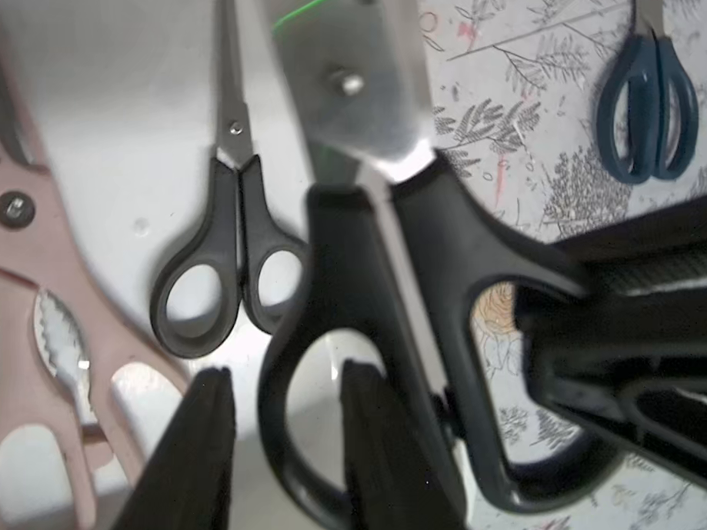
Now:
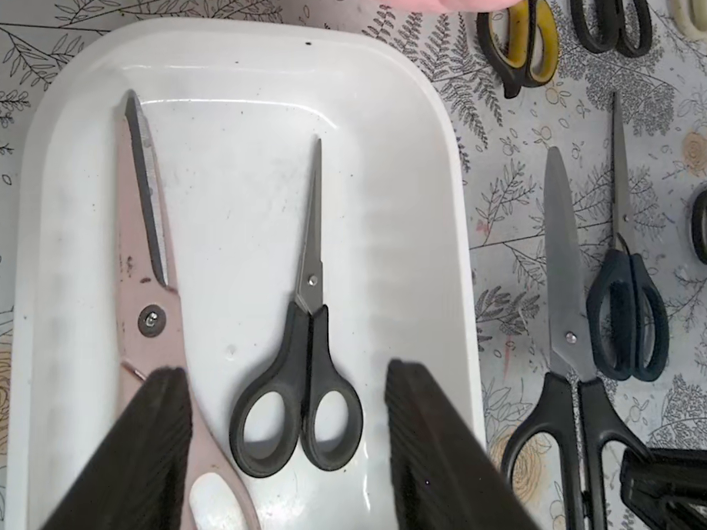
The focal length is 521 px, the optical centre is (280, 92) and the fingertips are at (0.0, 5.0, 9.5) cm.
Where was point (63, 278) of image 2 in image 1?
out of view
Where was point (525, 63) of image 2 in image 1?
out of view
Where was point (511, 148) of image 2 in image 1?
out of view
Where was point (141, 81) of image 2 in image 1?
out of view
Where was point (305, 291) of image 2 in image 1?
[228, 143]
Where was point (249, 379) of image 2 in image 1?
[168, 254]
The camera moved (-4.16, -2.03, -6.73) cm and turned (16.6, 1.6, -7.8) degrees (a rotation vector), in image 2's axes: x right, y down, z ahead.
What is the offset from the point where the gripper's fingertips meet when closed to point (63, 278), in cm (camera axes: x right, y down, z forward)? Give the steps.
Match in image 1: out of view, so can't triangulate
Depth by eye ≈ 20.6 cm
Right of the camera ≈ -8.6 cm
Down from the camera ≈ 6.9 cm
Offset = (right, down, depth) - fingertips = (-8.6, 6.9, 20.6) - (0.0, 5.0, 9.5) = (-8.6, 1.9, 11.1) cm
Between the fingers? no
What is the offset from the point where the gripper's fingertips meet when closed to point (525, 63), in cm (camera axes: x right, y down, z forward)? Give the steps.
Match in image 1: out of view, so can't triangulate
Depth by eye ≈ 31.2 cm
Right of the camera = (x - centre x) * depth / focal length = (525 - 280) * 31.2 / 521 = 14.7 cm
Down from the camera = (y - centre y) * depth / focal length = (63 - 92) * 31.2 / 521 = -1.7 cm
Offset = (right, down, depth) - fingertips = (14.7, -1.7, 31.2) - (0.0, 5.0, 9.5) = (14.7, -6.7, 21.7) cm
Between the fingers? no
